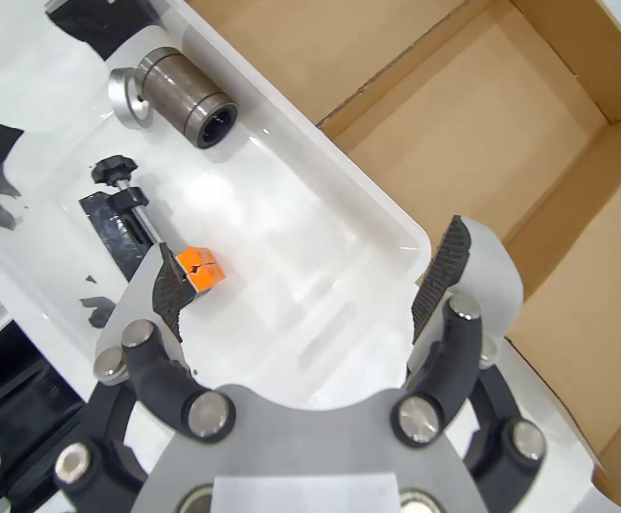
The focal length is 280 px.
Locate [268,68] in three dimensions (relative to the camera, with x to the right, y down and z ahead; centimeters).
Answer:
(-4.4, -18.4, 25.5)

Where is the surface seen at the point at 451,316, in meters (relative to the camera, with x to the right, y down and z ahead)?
(0.039, 0.017, 0.079)

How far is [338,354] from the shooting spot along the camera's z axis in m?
0.191

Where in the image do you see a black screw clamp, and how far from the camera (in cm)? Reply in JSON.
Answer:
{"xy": [119, 221], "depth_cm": 20.5}

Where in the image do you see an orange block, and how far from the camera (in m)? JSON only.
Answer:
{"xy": [200, 269], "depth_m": 0.210}

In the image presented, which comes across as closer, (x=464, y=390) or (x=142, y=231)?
(x=464, y=390)

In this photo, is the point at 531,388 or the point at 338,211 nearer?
the point at 338,211

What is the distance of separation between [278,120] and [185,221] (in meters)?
0.133

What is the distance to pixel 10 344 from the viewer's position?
555 millimetres

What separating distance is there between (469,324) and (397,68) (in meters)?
0.230

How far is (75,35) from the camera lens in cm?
17.1

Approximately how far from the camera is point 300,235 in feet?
0.869

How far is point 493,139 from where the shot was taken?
274 millimetres

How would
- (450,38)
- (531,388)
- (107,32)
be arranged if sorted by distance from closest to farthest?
(107,32)
(450,38)
(531,388)

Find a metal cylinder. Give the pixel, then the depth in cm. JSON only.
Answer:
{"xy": [186, 96], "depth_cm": 20.4}

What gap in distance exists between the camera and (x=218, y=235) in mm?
262

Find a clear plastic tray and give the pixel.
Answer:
[365,186]

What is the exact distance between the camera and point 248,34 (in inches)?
9.91

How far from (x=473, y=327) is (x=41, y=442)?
0.854 m

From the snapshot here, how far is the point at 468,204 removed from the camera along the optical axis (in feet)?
0.905
